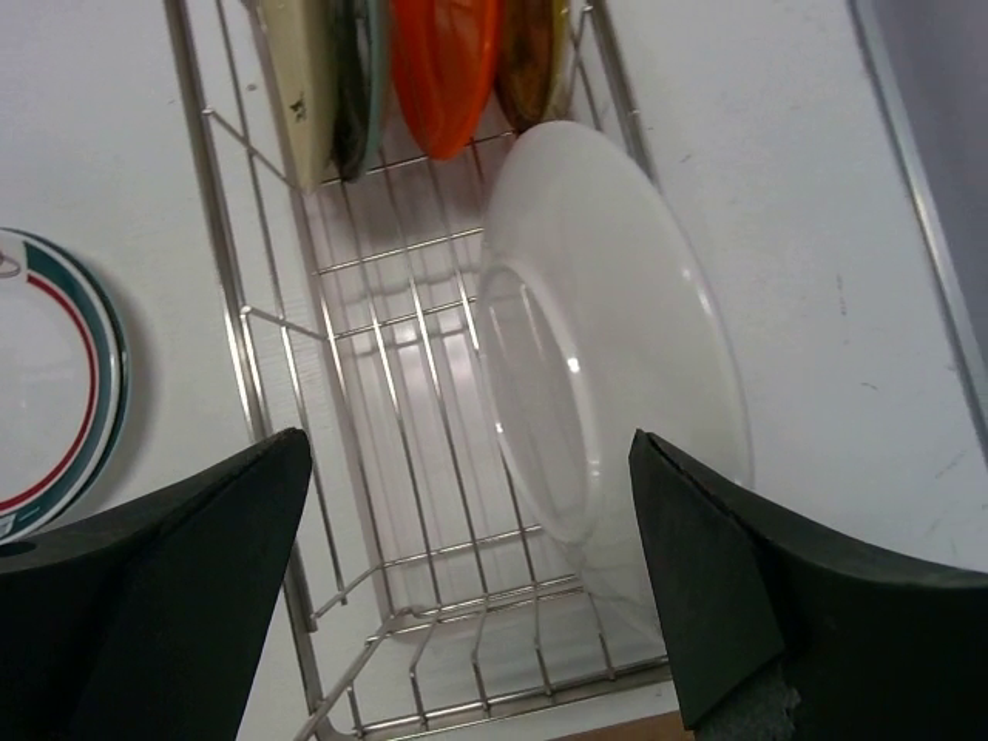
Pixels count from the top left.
Toward which side of the frame must the dish rack @ <440, 613> be moved to get to the white plate @ <605, 343>? Say left or right.
right
With the white plate @ <605, 343> as the reference, is the dish rack @ <440, 613> down or up on screen?
down
With the dish rack @ <440, 613> as the destination, does the white plate @ <605, 343> travel closer to the camera or farther from the camera?
farther
